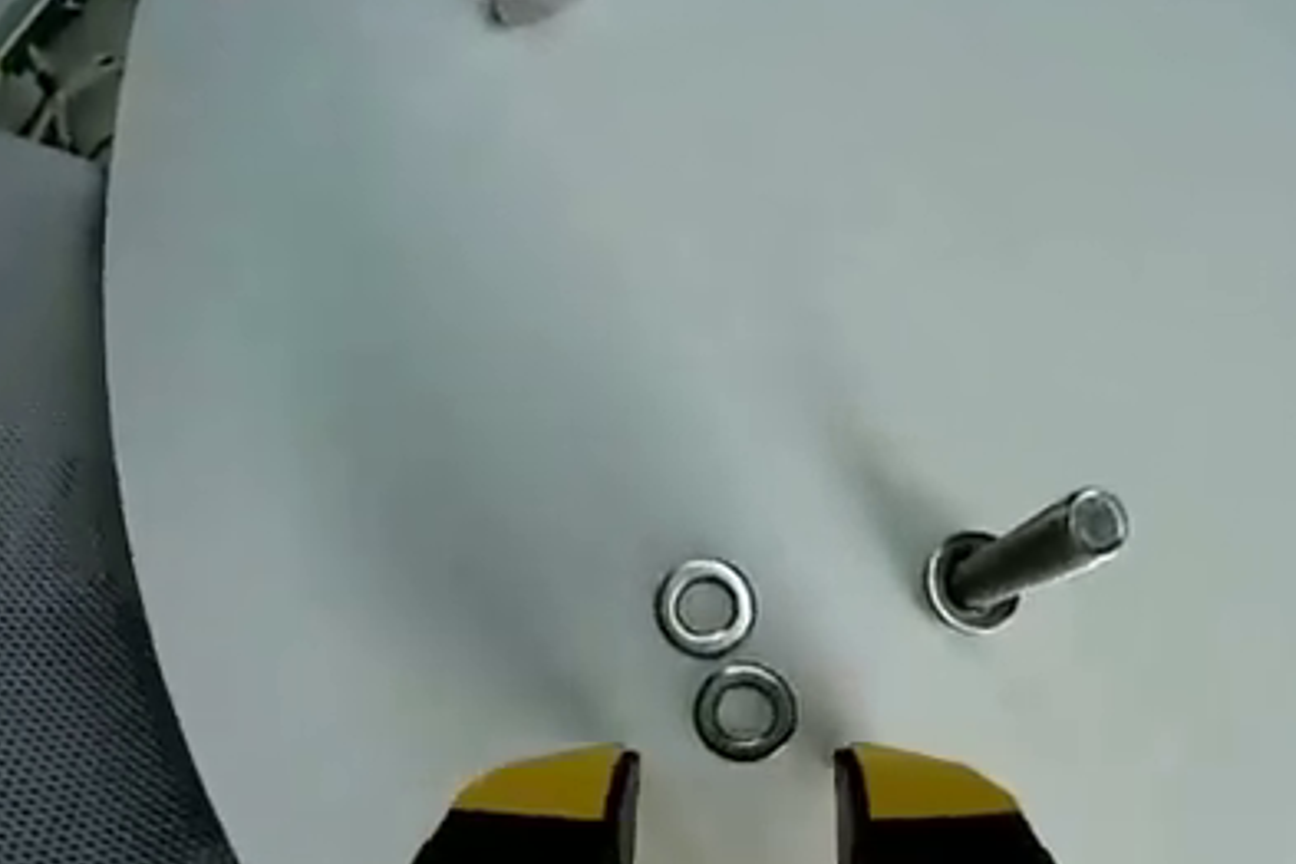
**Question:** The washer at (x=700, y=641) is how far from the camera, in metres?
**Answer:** 0.132m

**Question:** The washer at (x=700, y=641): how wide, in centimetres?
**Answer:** 1.9cm

